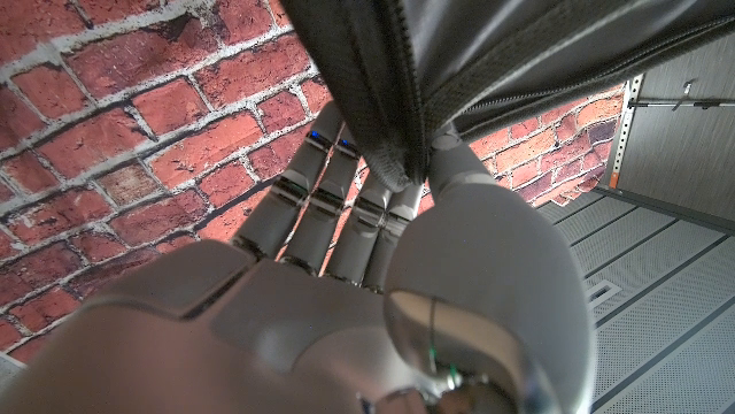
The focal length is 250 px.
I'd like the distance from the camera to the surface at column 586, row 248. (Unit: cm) 156.0 centimetres from the camera.
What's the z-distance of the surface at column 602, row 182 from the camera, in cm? The camera is 191.0 centimetres from the surface at column 602, row 182.
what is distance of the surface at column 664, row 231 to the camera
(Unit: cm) 151.3 centimetres.
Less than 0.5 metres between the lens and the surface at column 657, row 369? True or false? False.
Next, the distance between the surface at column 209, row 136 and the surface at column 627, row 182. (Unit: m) Roughly 2.429 metres.
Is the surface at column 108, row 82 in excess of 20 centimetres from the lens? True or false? True.
